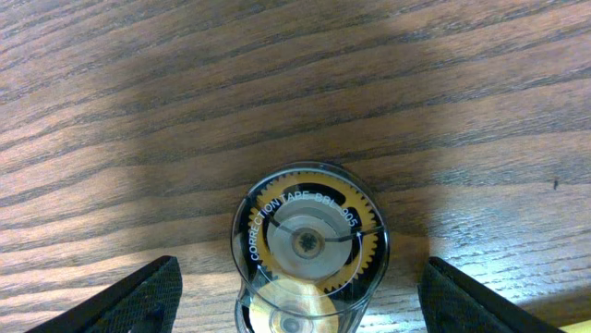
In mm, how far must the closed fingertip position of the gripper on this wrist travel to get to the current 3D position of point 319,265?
10

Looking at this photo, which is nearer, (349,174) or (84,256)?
(349,174)

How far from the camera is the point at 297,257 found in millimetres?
91

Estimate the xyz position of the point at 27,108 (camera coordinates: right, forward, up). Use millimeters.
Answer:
(-104, 114, 22)

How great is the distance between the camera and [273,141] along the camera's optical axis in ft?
0.328

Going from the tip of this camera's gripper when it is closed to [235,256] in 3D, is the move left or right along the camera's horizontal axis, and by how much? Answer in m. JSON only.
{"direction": "left", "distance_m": 0.019}

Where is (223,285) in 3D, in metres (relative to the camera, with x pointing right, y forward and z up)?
(-0.028, 0.112, -0.044)

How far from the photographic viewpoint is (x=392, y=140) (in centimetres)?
9.4

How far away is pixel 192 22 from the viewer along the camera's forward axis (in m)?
0.098

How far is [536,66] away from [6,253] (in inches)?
8.16

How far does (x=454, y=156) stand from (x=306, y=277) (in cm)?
5.9

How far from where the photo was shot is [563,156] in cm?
8.6

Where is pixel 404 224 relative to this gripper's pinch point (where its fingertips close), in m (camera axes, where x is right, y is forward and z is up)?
(0.035, 0.002, 0.015)

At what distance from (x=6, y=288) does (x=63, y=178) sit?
6.2 cm

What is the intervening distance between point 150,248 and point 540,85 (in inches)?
5.52

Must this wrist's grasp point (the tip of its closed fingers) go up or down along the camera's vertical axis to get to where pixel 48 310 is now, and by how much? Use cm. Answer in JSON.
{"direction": "down", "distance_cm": 2.8}

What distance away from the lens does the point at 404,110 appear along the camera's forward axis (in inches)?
3.61

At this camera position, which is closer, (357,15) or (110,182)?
(357,15)

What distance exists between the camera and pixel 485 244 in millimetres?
94

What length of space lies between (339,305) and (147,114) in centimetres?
9.1

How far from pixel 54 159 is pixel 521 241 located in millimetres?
168

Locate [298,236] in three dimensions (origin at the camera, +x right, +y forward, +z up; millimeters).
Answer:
(0, 90, -21)

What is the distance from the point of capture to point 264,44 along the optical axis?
0.095 meters

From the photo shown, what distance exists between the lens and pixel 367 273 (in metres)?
0.090
